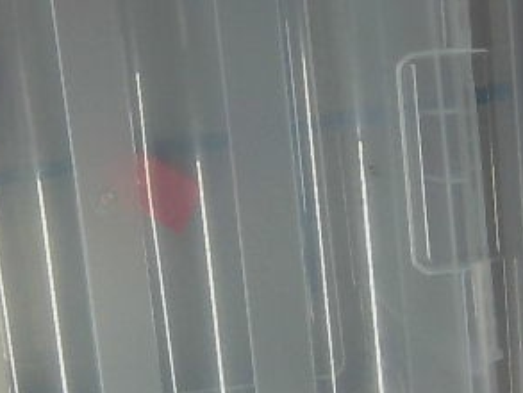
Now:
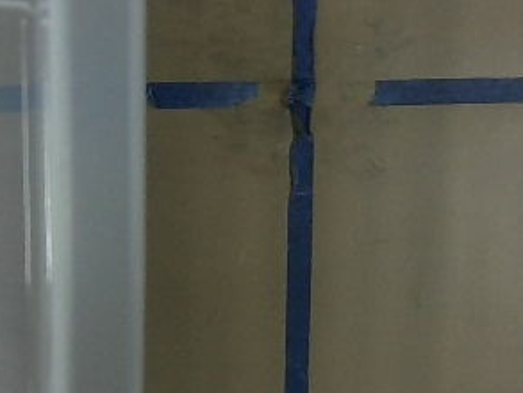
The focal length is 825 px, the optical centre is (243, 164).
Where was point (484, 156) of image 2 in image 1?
out of view
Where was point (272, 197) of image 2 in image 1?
out of view
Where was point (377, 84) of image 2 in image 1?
out of view
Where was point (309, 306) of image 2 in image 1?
out of view
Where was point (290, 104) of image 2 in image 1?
out of view
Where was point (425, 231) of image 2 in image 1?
out of view
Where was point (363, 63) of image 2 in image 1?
out of view
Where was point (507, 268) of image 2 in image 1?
out of view
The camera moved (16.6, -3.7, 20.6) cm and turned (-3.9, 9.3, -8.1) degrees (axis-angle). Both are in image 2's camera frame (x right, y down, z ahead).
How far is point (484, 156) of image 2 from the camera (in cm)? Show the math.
Match in image 1: out of view, so can't triangulate
Depth by eye ≈ 33.7 cm
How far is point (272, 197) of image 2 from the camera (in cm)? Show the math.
Match in image 1: out of view, so can't triangulate
Depth by eye ≈ 32.8 cm
